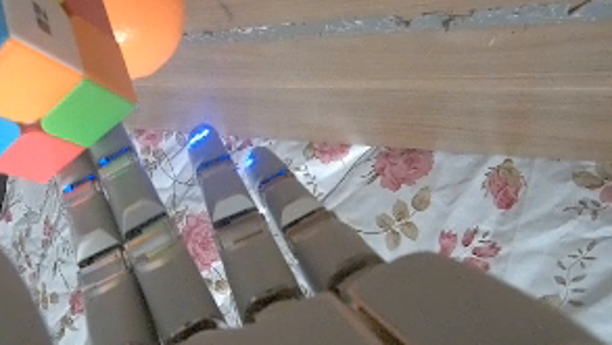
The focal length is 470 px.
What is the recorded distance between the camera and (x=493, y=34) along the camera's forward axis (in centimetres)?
32.3

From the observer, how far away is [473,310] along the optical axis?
0.076 meters

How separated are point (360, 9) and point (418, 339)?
0.869 feet

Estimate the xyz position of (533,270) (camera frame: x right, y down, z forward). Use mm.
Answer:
(201, 87, 494)

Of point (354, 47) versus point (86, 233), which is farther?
point (354, 47)

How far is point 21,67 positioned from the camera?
105 mm

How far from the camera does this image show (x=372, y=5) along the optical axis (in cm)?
30.5

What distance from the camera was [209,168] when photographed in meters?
0.158

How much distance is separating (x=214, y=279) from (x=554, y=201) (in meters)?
0.377

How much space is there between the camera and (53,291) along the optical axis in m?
0.709

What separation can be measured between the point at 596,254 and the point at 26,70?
500mm

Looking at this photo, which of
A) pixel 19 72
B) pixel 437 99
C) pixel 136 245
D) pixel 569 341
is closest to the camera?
pixel 569 341

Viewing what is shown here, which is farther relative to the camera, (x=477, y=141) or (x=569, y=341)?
(x=477, y=141)

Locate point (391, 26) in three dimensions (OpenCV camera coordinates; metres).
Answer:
(0.048, -0.083, 0.326)

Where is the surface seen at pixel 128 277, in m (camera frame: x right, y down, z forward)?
(-0.050, 0.027, 0.122)

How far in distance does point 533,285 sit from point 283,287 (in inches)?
17.08

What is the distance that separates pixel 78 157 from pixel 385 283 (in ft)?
0.367

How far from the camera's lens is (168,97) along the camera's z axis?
1.746ft

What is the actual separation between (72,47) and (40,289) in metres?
0.752

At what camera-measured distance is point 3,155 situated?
126 mm

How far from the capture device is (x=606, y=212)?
19.51 inches

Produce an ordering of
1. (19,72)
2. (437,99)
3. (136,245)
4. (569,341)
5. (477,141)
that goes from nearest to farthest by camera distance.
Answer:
(569,341) → (19,72) → (136,245) → (437,99) → (477,141)

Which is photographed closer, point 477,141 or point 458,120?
point 458,120
